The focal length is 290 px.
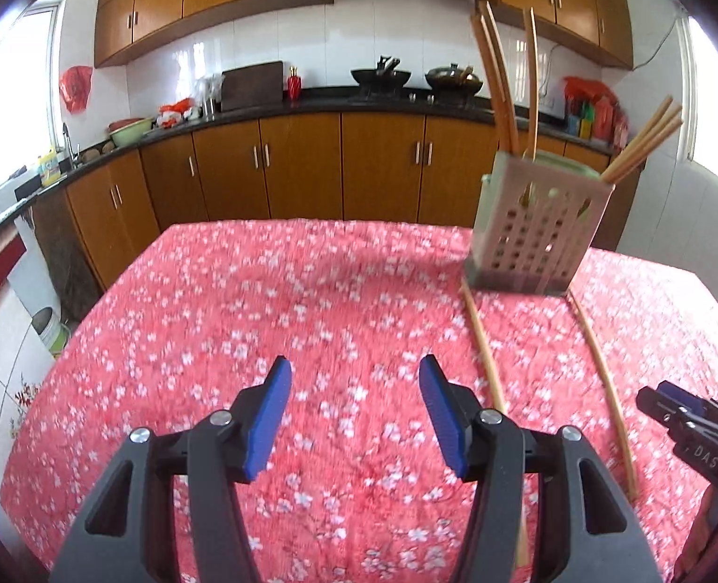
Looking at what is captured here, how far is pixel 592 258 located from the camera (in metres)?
0.34

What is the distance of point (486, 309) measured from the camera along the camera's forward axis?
253 millimetres

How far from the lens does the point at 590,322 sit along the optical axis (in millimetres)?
235

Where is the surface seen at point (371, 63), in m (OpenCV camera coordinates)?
(0.075, -1.335, 1.297)

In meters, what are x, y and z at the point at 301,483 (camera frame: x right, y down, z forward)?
(-0.033, 0.110, 0.137)

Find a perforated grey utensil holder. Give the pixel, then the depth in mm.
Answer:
(537, 230), 226 mm

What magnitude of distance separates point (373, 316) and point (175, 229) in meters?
0.36

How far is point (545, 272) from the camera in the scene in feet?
0.83

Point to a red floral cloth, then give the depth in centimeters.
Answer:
[263, 305], 25.5 centimeters

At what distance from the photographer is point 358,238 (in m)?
0.35

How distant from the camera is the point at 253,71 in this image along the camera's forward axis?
4.176ft

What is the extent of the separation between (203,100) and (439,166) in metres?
1.49

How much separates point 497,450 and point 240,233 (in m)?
0.38

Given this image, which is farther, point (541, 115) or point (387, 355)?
point (541, 115)

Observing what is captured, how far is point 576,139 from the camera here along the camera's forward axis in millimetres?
1024

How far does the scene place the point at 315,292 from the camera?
0.886 feet

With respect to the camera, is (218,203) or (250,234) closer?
(250,234)
